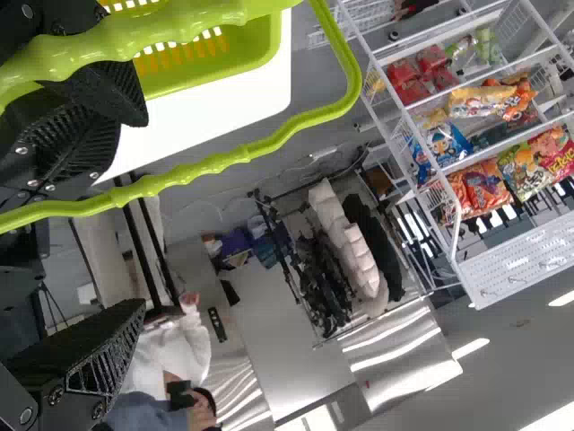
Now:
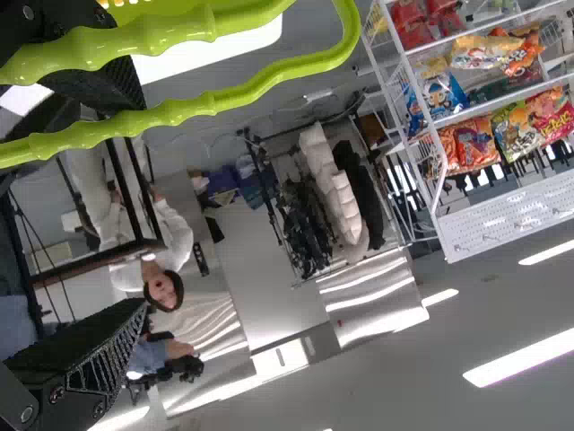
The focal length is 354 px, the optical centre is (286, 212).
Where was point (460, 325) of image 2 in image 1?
[498, 378]
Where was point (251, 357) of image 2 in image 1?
[276, 429]
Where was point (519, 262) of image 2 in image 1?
[549, 304]
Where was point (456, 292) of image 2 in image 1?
[487, 341]
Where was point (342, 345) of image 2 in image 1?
[372, 409]
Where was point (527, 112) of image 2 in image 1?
[532, 152]
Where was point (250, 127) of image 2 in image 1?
[260, 189]
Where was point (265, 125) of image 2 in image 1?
[275, 185]
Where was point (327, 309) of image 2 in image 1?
[353, 369]
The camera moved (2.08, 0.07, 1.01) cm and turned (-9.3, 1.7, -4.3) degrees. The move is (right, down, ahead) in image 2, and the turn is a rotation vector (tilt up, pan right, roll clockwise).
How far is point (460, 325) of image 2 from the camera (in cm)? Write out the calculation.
Match in image 1: (498, 378)
Lens distortion: small
Corrected for the turn = (498, 378) rotated by (9.3, -1.7, 4.3) degrees = (462, 324)
Shift in x = 462 − 460 = 2 px, too small to triangulate
Depth ≈ 400.6 cm
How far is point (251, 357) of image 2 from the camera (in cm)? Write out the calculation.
Match in image 1: (276, 429)
Lens distortion: small
Corrected for the turn = (276, 429) rotated by (9.3, -1.7, 4.3) degrees = (254, 355)
Shift in x = 254 − 251 = 3 px, too small to triangulate
Depth ≈ 371.8 cm
